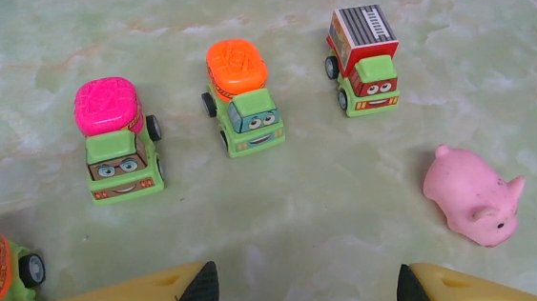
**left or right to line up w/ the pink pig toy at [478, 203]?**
That's right.

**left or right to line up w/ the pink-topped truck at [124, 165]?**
That's left.

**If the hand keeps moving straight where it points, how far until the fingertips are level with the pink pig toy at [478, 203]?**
Still 6.1 centimeters.

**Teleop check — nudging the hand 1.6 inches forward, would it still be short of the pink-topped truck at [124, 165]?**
Yes.

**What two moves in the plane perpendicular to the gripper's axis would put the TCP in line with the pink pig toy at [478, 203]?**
It's 7.3 centimeters to the right and 3.0 centimeters down in the gripper's frame.

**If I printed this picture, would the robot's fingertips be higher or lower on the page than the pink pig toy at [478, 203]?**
The robot's fingertips are lower in the picture.

